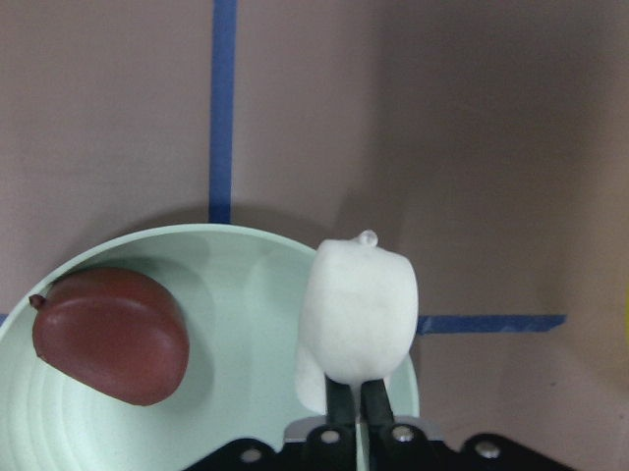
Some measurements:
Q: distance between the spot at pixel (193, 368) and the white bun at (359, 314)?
Around 14 cm, point to point.
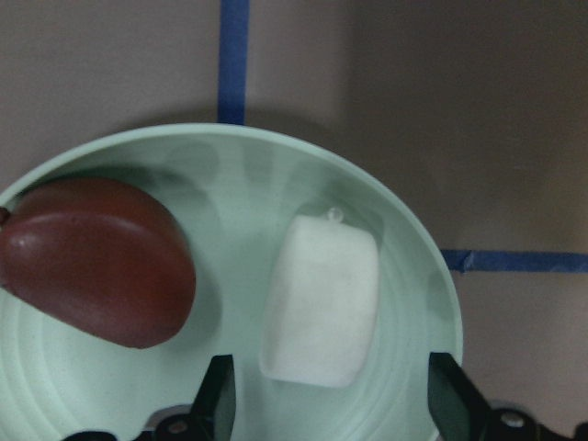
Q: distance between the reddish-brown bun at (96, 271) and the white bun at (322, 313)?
Around 8 cm, point to point.
